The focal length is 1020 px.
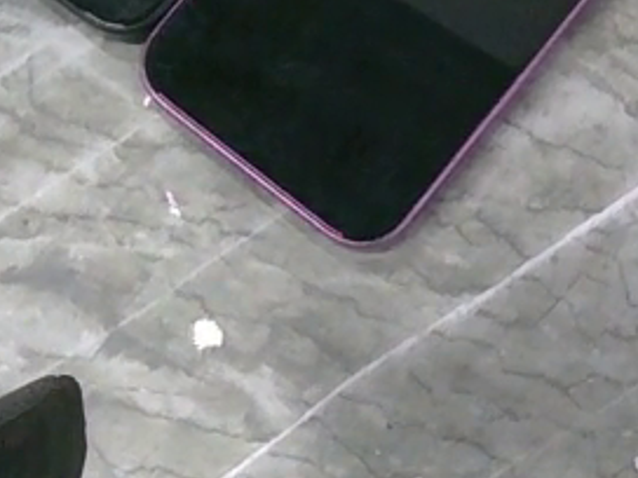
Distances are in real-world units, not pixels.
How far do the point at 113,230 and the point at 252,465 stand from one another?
60 millimetres

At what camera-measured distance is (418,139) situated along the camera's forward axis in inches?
8.63

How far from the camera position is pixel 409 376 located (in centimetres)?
21.8

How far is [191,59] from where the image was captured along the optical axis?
0.746 feet

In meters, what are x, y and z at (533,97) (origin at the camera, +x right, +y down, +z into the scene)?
(0.048, -0.032, 0.226)

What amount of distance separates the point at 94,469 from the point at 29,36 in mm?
99

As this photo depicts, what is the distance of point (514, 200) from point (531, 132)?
16 mm

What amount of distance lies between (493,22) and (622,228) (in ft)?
0.17

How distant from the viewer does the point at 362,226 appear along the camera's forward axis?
0.713ft

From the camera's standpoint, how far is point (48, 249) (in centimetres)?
23.0

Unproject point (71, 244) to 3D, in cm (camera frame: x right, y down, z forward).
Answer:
(-5.4, 0.2, 23.0)

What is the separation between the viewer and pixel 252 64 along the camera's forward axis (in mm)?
226

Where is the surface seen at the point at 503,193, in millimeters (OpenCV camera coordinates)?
(41, -10, 223)

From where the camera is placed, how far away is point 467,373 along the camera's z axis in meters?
0.22

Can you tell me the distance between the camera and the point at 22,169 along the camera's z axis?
0.23 meters

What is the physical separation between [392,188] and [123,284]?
6.3 cm

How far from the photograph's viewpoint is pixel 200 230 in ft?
0.75

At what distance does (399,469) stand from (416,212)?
5.5 centimetres
